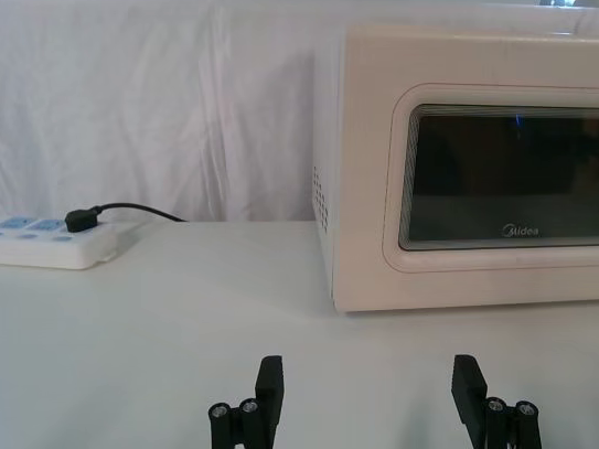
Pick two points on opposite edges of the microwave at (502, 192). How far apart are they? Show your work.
True size ≈ 23.5 cm
Edge pixels: (502, 34), (502, 303)
Apparent size = 303 - 34 = 269 px
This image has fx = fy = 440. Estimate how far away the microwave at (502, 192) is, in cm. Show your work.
Depth = focal length × true size / apparent size = 440 × 23.5 / 269 = 38.4 cm
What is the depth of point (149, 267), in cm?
49.1
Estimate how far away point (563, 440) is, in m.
0.278
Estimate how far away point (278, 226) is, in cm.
61.9
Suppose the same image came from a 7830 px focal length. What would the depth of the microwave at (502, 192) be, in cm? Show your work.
Depth = focal length × true size / apparent size = 7830 × 23.5 / 269 = 684.0 cm
